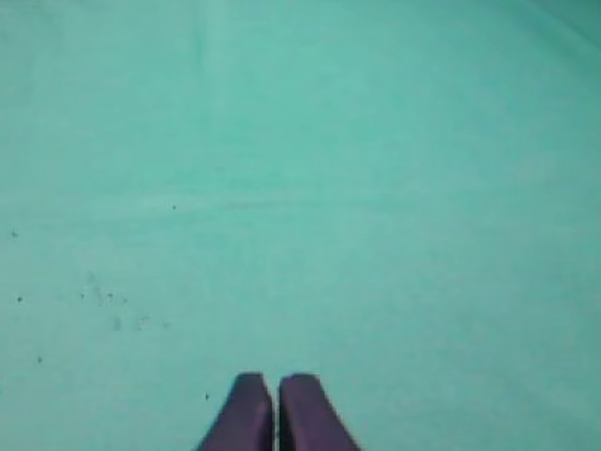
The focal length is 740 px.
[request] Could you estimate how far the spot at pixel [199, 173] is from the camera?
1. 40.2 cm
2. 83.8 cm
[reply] 1
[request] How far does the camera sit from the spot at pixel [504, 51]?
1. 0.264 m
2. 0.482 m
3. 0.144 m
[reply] 2
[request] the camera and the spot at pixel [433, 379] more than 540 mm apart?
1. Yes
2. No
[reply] 2
